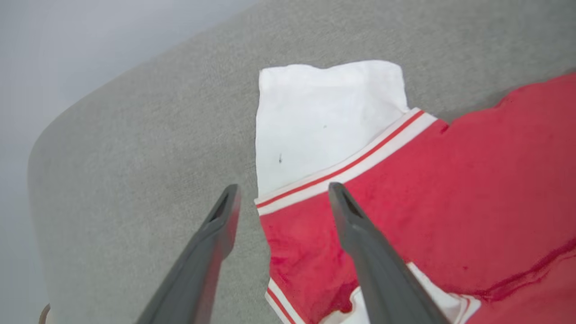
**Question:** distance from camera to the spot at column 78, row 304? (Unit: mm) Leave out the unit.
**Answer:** 243

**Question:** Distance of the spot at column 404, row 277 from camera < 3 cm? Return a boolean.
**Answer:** False

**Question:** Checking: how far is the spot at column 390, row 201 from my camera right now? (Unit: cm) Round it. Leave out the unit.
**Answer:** 18

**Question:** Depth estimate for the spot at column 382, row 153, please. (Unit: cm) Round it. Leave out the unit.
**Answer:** 18

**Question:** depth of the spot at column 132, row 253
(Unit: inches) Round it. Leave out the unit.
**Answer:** 9

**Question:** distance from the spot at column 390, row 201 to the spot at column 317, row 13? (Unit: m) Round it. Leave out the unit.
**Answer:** 0.20

